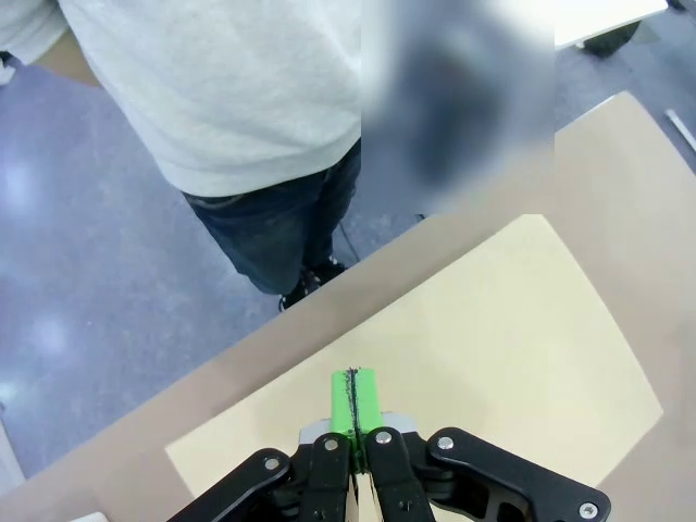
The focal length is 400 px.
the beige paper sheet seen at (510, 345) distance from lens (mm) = 258
